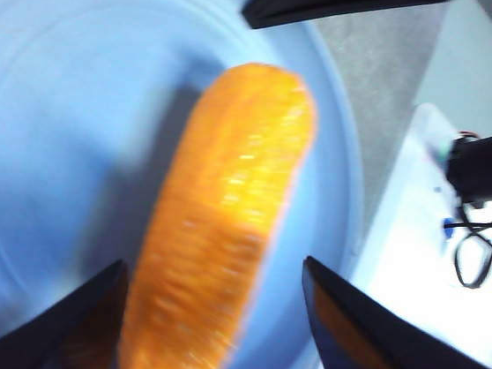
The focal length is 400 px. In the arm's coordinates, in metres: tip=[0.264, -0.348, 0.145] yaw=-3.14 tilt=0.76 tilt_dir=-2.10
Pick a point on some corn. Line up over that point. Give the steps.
Corn: at (223, 227)
Spot straight below the gripper: (123, 279)
Offset right in the picture: about 0.022 m
Offset up in the picture: about 0.019 m
Picture right, in the arm's axes = (cos(yaw), sin(yaw)) = (cos(-3.14), sin(-3.14)) = (-1.000, -0.002)
Picture up, in the arm's axes = (-sin(yaw), cos(yaw)) = (0.002, -1.000)
Move = offset right * picture right + offset up * picture up = 0.022 * (-1.000, -0.002) + 0.019 * (0.002, -1.000) = (-0.022, -0.019) m
Goal = tip + move = (0.264, -0.348) + (-0.022, -0.019) = (0.242, -0.367) m
Length of the move = sqrt((-0.022)^2 + (-0.019)^2) = 0.029 m
Lined up to begin with (within 0.02 m)? 0.029 >= 0.02, so no
